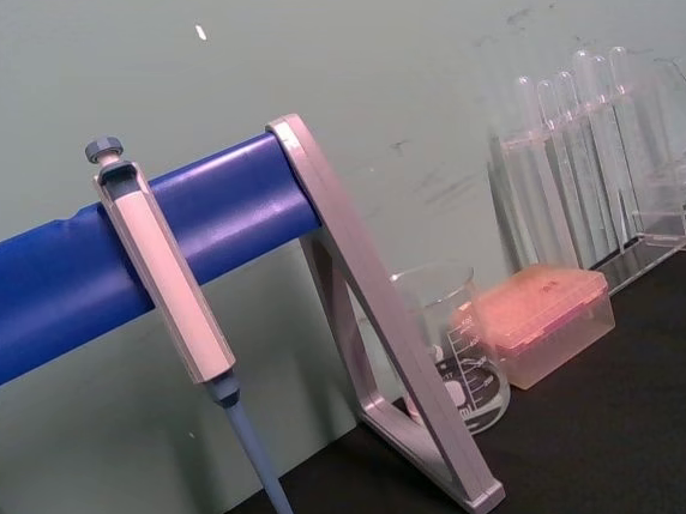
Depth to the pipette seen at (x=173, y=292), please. 0.235 m
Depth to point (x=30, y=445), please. 0.388 m
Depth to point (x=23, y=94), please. 0.375 m
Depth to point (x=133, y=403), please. 0.419 m
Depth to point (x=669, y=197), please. 0.629 m
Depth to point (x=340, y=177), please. 0.495 m
